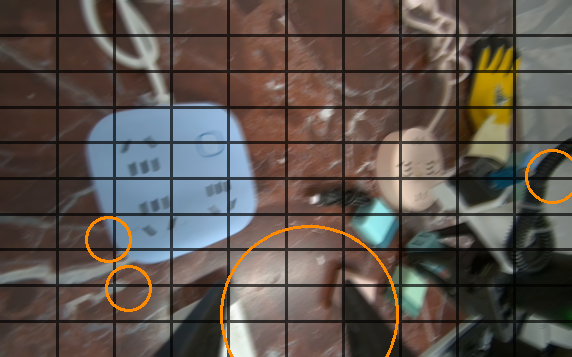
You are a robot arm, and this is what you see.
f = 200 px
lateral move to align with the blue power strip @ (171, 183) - 78 millimeters to the left
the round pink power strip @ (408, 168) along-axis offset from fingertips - 164 millimeters
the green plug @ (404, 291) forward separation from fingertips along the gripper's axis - 98 millimeters
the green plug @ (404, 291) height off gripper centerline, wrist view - 141 millimeters down
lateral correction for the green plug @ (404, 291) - 148 millimeters to the right
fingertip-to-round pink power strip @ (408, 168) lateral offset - 155 millimeters to the right
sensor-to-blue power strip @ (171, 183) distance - 138 millimeters
